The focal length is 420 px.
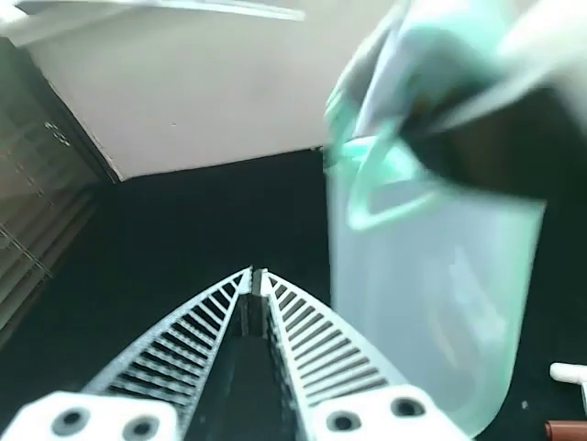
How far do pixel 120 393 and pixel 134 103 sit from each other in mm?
546

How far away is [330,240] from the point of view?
0.412 meters

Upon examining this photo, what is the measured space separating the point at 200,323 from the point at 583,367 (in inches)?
11.51

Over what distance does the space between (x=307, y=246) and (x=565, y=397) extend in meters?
0.230

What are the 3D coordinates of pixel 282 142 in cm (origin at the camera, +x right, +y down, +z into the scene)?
(-0.1, -10.2, 59.1)

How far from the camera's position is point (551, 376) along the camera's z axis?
0.284m

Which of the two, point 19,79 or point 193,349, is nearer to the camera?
point 193,349

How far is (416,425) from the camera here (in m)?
0.071

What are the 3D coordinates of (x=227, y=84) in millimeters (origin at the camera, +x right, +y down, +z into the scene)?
(-71, -165, 528)

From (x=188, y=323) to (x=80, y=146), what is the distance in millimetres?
595

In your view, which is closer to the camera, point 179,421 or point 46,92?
point 179,421

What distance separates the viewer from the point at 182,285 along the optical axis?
41.6 centimetres

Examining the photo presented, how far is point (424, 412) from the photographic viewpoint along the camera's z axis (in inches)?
2.96

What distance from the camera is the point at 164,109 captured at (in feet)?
1.863

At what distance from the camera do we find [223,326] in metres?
0.105

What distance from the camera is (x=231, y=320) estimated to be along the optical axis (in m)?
0.111

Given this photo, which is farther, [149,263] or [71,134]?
[71,134]
